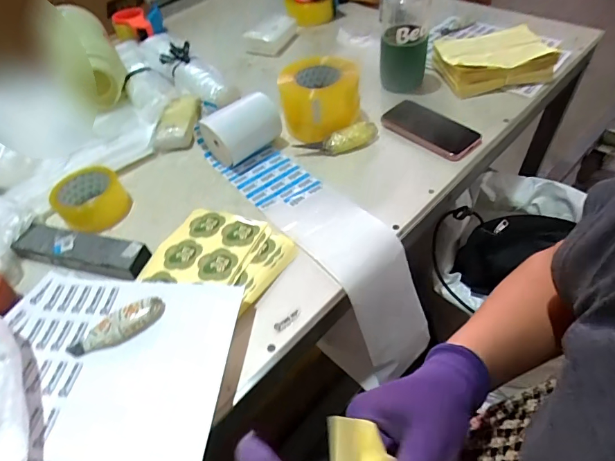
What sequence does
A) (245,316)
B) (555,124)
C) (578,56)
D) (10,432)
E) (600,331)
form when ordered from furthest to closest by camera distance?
(555,124) > (578,56) > (245,316) > (10,432) > (600,331)

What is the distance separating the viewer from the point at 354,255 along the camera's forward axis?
53.7cm

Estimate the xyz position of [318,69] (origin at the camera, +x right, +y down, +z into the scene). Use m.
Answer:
(0.019, -0.281, 0.704)

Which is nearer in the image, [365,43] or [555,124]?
[365,43]

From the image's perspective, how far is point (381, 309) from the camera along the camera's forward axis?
1.811ft

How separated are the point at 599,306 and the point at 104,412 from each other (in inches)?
17.31

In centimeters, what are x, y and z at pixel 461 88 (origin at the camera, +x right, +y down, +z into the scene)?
(28.2, -25.9, 73.9)

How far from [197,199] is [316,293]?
27.4 centimetres

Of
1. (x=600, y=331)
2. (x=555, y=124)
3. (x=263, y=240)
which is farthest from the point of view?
(x=555, y=124)

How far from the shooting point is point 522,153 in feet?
3.676

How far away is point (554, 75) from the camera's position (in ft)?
2.515

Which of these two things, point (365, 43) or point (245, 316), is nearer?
point (245, 316)

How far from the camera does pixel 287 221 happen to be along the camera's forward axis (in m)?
0.586

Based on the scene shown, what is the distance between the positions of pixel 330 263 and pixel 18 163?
1.786ft

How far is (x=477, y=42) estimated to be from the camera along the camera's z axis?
71.2cm

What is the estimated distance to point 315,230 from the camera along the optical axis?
0.569 metres

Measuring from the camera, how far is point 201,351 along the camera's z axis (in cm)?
45.3

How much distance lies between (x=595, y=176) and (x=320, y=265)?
1.295 meters

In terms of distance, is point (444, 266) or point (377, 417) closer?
point (377, 417)

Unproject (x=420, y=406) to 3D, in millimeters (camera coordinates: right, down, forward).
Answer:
(79, 123, 282)

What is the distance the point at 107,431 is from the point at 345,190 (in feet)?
1.475

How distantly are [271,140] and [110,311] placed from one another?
14.91 inches

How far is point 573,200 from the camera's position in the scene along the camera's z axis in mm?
758
